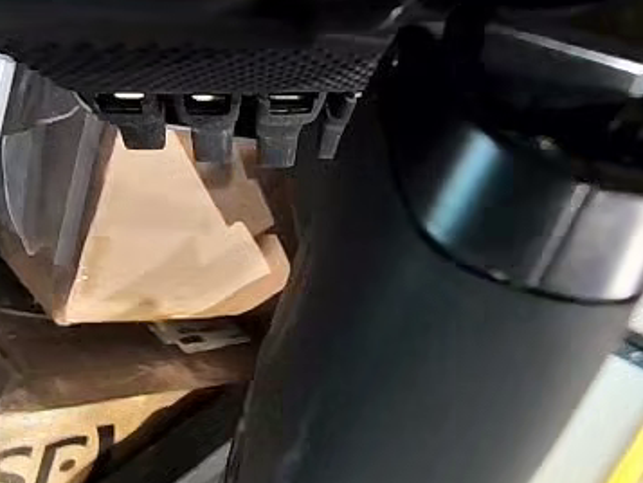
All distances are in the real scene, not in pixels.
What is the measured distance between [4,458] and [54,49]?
11.19 inches

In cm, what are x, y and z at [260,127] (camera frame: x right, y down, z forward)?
(-1.4, -2.5, 11.9)

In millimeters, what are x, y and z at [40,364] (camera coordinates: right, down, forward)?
(-163, 72, 305)

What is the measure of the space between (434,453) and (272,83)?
0.194 feet

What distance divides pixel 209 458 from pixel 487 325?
328 millimetres

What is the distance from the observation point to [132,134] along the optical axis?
115 mm

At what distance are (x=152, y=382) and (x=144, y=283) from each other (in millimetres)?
63

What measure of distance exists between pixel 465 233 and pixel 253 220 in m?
0.29

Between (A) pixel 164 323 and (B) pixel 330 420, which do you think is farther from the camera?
(A) pixel 164 323

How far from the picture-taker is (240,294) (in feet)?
1.22

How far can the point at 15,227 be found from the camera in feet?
1.15

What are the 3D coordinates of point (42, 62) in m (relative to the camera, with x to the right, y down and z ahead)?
(-0.041, -0.026, 0.075)

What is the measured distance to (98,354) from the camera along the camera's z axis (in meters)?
0.33

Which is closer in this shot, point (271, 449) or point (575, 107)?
point (575, 107)

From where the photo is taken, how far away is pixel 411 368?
72mm

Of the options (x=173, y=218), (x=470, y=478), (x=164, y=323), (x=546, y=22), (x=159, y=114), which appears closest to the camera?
(x=546, y=22)

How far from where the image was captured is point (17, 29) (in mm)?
57

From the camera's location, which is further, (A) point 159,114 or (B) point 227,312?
(B) point 227,312

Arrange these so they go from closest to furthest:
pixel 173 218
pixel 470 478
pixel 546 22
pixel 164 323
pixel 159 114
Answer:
pixel 546 22
pixel 470 478
pixel 159 114
pixel 173 218
pixel 164 323

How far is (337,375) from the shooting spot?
77 millimetres

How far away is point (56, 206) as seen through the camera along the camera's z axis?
0.32 metres

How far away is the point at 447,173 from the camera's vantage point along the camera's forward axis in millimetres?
61
